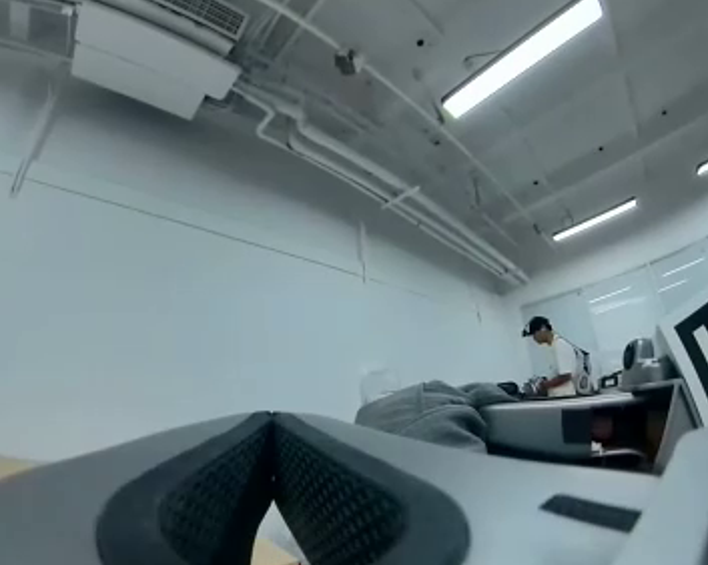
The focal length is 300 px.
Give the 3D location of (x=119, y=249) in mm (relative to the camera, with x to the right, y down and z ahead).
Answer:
(-1261, -175, 1317)

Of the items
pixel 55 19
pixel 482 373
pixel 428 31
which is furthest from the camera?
pixel 482 373

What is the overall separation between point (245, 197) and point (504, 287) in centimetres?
518.1

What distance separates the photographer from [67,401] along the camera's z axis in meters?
0.950

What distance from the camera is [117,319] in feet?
4.030

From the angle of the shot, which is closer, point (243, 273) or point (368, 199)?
point (243, 273)

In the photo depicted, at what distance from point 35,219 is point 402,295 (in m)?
3.063

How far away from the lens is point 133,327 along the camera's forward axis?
1.284m

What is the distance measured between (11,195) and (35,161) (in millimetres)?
262

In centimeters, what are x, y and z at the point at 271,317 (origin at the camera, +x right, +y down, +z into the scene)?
(-53.6, 23.9, 195.1)

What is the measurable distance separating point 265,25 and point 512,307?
18.345ft

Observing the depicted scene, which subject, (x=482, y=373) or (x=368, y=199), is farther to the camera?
(x=482, y=373)

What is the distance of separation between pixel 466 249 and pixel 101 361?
152.90 inches

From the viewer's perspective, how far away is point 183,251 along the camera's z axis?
5.272ft

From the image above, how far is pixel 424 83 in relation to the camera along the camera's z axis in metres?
2.653

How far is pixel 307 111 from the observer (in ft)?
7.527

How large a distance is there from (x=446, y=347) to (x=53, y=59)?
4.471 meters

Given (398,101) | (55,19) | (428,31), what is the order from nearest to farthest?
1. (55,19)
2. (428,31)
3. (398,101)

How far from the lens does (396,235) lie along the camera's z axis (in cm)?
346.3

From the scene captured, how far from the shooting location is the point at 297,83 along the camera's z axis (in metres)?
1.966

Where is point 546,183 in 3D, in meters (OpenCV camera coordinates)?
(3.018, -1.455, 4.420)

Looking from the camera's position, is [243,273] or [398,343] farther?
[398,343]

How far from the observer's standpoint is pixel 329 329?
7.563 ft
